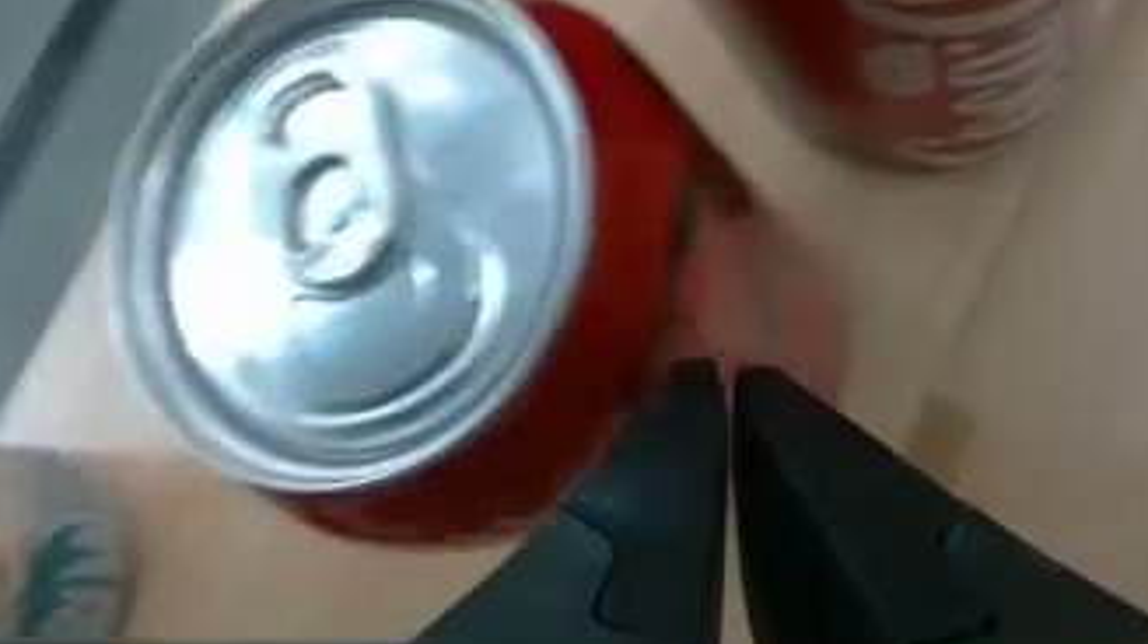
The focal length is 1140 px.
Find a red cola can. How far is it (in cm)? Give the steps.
Pixel: (446, 232)
Edges: (139, 373), (694, 130)
Span in the image = √((694 − 139)² + (373 − 130)²) = 606 px
Physical span ≈ 6.2 cm
Depth = focal length × physical span / span in the image = 1140 × 6.2 / 606 = 11.7 cm
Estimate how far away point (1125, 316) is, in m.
0.24
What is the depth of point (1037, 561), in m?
0.07
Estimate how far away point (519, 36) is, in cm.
10.9
